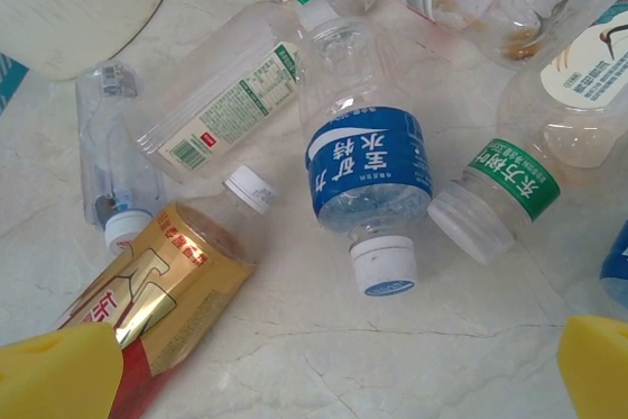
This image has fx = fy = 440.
Operator: With pixel rows counted downward from the top edge, which has the smaller row number, the white-labelled bottle seen at column 222, row 107 or the green-labelled bottle seen at column 516, row 179?
Robot: The white-labelled bottle.
Operator: Spin the picture half a turn in its own plane. Which side of the green-labelled bottle seen at column 516, row 179 is the white-labelled bottle seen at column 222, row 107 on then, left or right?
Robot: Right.
Operator: To touch the white-labelled bottle seen at column 222, row 107, would the camera have to travel farther than the green-labelled bottle seen at column 516, row 179 is from it?
Robot: Yes.
Operator: If a crop box centered on the green-labelled bottle seen at column 516, row 179 were slid until it was centered on the white-labelled bottle seen at column 222, row 107, would it slide right or left?
Robot: Left.
